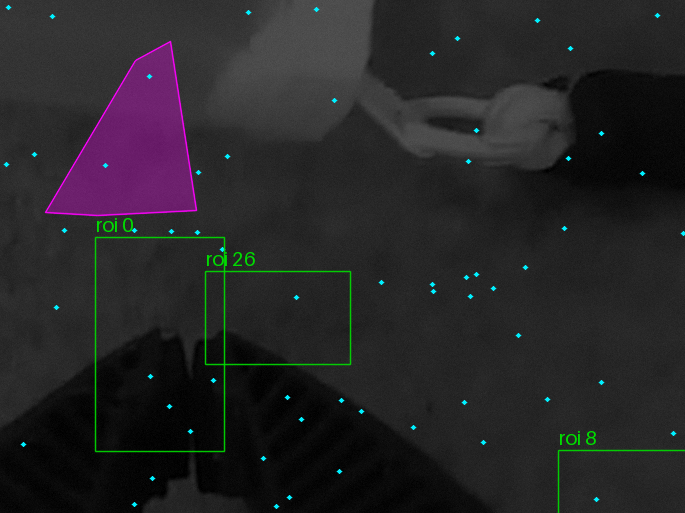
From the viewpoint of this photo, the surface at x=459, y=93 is sixteen centimetres away.
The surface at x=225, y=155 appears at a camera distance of fifteen centimetres.
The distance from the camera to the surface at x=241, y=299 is fifteen centimetres.
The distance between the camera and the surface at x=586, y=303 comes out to sixteen centimetres.
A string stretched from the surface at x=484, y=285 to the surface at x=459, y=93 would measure three centimetres.
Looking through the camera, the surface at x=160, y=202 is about fourteen centimetres away.
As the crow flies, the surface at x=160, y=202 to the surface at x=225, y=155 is one centimetre.
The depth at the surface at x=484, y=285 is fifteen centimetres.
